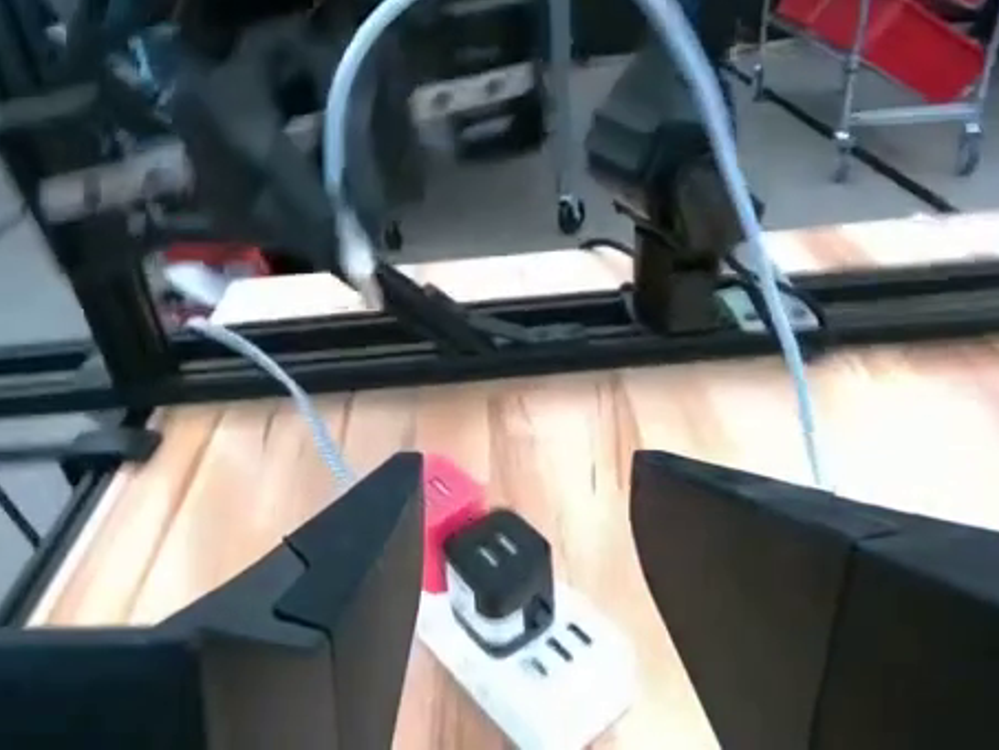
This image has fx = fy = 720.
What lateral correction lines the TCP up with the strip at <578, 689>?
(1) 1.3 inches to the right (2) 1.3 inches to the left
1
Still short of the strip at <578, 689> after the jaws advance 1.6 inches straight ahead?
(1) No (2) Yes
2
What's the range from the camera to the black plug at <495, 556>?
(1) 9.9 inches (2) 19.5 inches (3) 13.9 inches
1
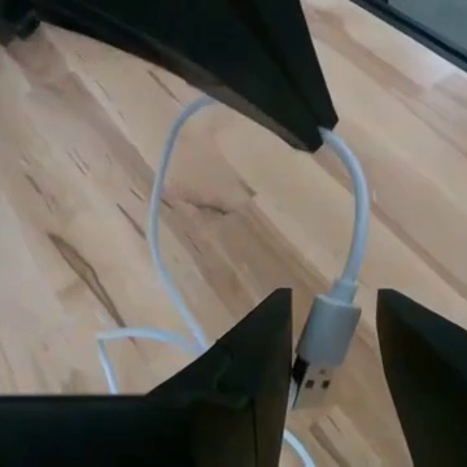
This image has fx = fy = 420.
What lateral correction lines the TCP up with the silver-tipped plug at <321, 349>, in inches?
0.1 inches to the left.
What's the range from the camera to the silver-tipped plug at <321, 349>?
(1) 2.3 inches (2) 4.3 inches
2
